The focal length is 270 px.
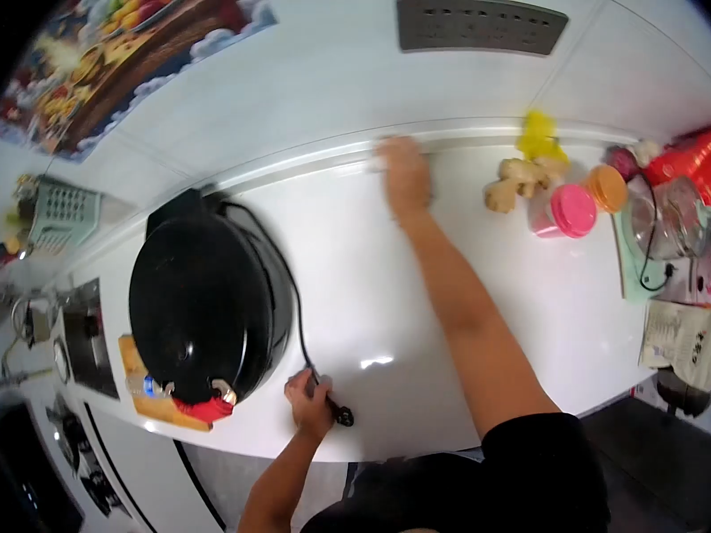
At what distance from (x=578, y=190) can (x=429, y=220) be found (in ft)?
0.79

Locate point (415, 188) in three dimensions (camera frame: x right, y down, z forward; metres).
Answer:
(0.091, -0.122, 0.402)

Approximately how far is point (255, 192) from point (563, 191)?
53.7cm

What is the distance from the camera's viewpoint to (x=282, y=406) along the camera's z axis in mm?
506

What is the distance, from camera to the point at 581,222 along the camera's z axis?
0.28 meters

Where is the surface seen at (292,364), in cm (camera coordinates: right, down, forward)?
(-12.1, 18.2, 47.9)

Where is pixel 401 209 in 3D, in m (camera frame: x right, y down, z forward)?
(0.071, -0.090, 0.414)

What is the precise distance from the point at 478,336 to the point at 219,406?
396mm

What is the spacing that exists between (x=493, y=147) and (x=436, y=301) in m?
0.32

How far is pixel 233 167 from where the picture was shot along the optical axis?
452mm

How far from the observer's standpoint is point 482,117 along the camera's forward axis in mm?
396

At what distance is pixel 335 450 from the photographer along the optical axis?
43.8cm

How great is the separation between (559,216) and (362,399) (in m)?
0.44

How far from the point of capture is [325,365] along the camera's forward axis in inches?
18.52

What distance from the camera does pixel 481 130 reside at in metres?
0.39

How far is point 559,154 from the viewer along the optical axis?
1.289 ft

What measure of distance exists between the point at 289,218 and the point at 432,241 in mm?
263

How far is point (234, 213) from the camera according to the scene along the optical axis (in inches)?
20.41
